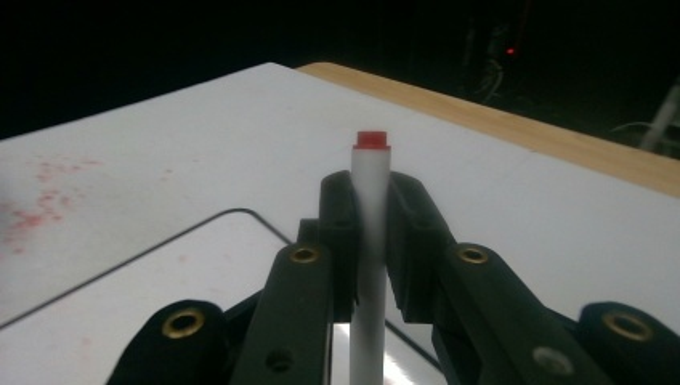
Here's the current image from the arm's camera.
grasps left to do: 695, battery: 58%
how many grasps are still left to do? 695 grasps
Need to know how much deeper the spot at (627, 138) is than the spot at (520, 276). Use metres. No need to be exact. 1.13
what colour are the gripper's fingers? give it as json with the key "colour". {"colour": "black"}
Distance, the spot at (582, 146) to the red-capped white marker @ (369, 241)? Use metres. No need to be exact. 0.33
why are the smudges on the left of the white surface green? they're not green, the smudges on the left are red.
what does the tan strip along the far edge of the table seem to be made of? it looks like wood, or something with a wood finish.
